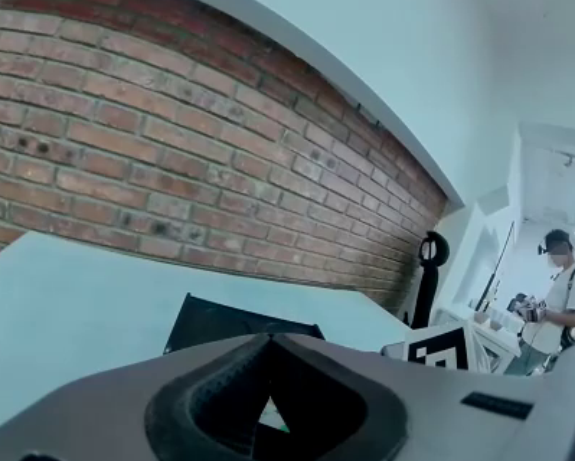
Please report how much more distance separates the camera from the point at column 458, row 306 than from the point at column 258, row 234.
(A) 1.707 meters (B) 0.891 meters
B
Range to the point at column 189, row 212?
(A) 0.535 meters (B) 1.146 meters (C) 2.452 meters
A
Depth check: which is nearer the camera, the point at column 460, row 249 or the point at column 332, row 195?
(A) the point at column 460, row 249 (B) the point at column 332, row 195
B
